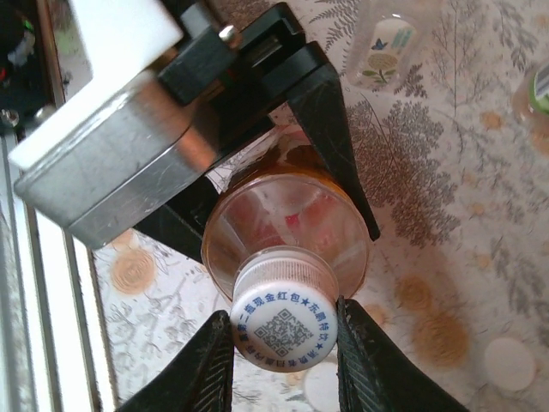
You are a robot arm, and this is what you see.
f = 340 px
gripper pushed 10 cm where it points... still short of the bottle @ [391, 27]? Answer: Yes.
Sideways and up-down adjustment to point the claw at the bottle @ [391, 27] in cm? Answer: right by 8.5 and up by 8.1
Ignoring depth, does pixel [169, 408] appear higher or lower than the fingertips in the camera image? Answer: Lower.
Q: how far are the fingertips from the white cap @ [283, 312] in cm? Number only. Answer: 1.1
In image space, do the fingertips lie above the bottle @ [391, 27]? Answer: No.
